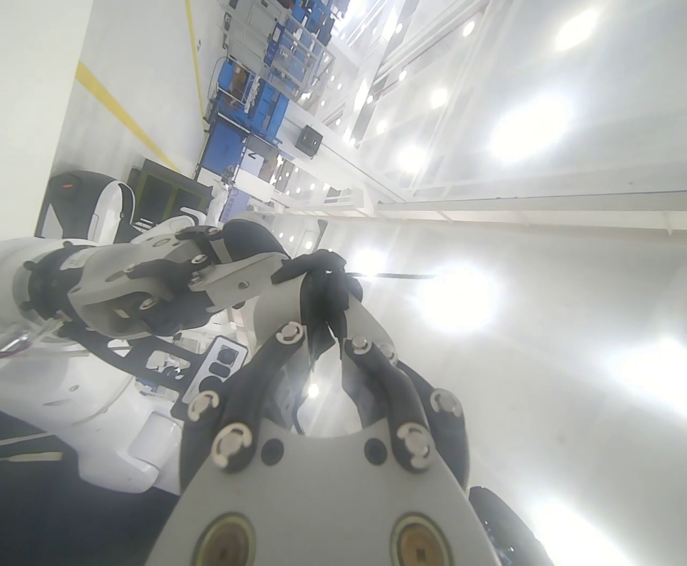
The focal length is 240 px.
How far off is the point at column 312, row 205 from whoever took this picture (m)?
8.935 m
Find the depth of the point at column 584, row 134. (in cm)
440.0 cm
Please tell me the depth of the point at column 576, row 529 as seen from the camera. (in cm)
371.6 cm
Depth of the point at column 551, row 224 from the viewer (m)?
4.677 m
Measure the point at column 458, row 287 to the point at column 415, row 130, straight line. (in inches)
209.7 in
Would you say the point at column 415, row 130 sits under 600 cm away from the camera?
nope
